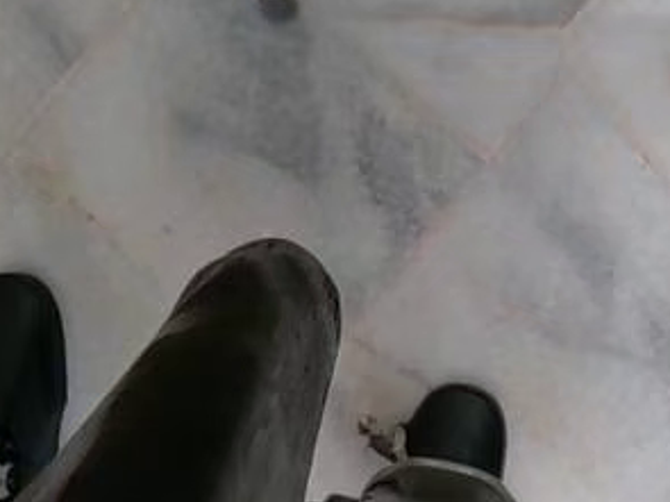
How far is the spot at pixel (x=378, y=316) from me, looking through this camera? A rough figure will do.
~632 millimeters
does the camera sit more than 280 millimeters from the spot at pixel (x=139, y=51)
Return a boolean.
true
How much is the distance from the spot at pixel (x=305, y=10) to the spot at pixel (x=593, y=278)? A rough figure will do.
~271 millimeters
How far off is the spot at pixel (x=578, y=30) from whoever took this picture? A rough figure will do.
~612 millimeters
